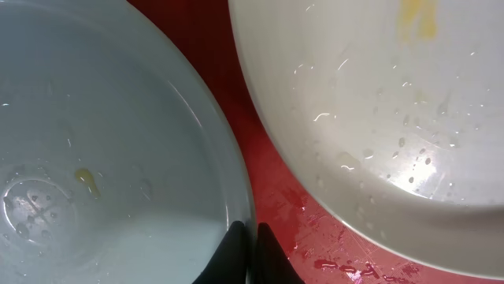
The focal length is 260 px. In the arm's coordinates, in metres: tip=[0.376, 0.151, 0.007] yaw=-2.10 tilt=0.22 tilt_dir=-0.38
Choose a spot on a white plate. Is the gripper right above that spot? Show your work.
White plate: pixel (373, 73)
Where the gripper would land: (250, 220)
Error right in the image ≈ 0.043 m
Error up in the image ≈ 0.057 m
Image right, in the arm's axes = (cos(yaw), sin(yaw)) = (cos(-2.10), sin(-2.10)) = (-0.505, -0.863)
Image up, in the arm's axes = (-sin(yaw), cos(yaw)) = (0.863, -0.505)
Move = error right * image right + error up * image up = 0.043 * (-0.505, -0.863) + 0.057 * (0.863, -0.505) = (0.027, -0.066) m
New position = tip + move = (0.376, 0.151) + (0.027, -0.066) = (0.403, 0.085) m
Length of the move = sqrt(0.027^2 + (-0.066)^2) = 0.071 m
Lined up (within 0.02 m)? 0.071 >= 0.02, so no
